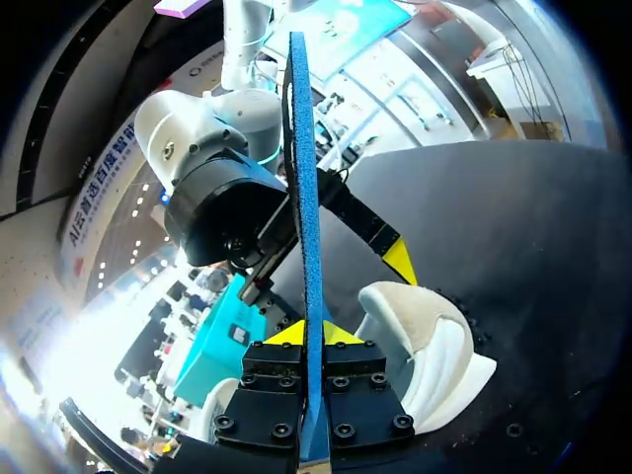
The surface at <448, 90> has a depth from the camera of 44.6in.
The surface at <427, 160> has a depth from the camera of 15.4in.
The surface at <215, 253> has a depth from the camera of 4.7in.
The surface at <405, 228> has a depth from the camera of 12.7in.
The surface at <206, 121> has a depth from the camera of 6.1in.
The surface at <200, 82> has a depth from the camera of 163.6in.
